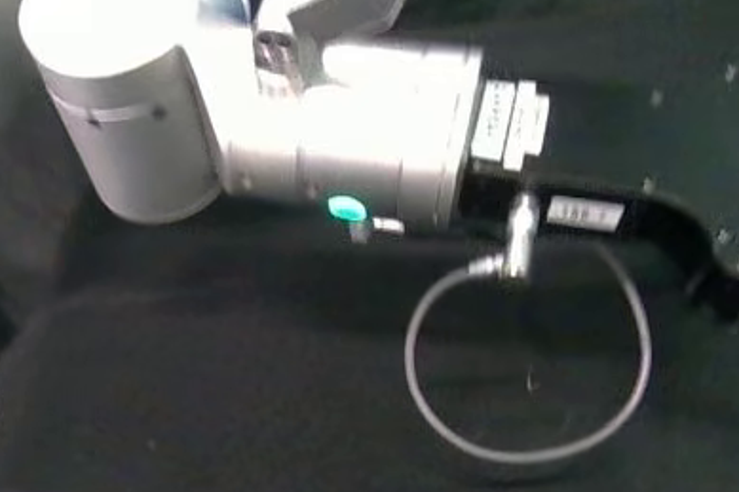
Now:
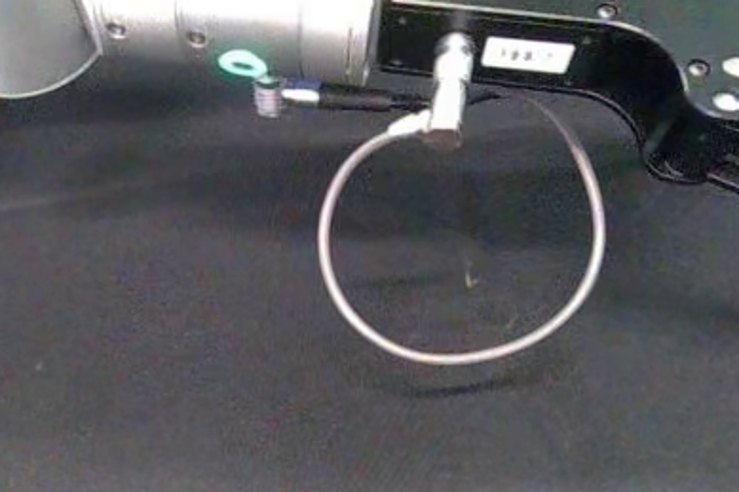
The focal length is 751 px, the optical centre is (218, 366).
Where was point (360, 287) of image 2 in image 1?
[434, 388]
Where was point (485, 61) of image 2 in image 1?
[549, 218]
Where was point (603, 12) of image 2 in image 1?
[648, 182]
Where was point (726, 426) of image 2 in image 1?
out of view
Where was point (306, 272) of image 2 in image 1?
[384, 372]
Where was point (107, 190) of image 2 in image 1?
[207, 290]
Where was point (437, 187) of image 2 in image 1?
[502, 300]
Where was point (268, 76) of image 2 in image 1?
[367, 218]
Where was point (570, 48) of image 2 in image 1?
[621, 207]
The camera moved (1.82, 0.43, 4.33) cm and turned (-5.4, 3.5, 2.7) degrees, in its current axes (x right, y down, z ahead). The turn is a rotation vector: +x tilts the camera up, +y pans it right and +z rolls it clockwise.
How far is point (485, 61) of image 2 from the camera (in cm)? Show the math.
Same point in image 1: (549, 218)
Lens distortion: small
Without the rotation = (549, 218) rotated by (5.4, -3.5, -2.7) degrees = (494, 133)
Parallax in y = 133 − 61 = 72 px
Pixels from centre = 133 − 366 = -233 px
Depth = (focal length × move down − pixels from centre × move ahead) / parallax = (751 × 0.43 − (-233) × 4.33) / 72 = (322.93 − (-1008.89)) / 72 = 1331.82 / 72 = 18.5 cm
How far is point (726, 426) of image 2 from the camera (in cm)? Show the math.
Same point in image 1: out of view, so can't triangulate
Depth ≈ 22.7 cm
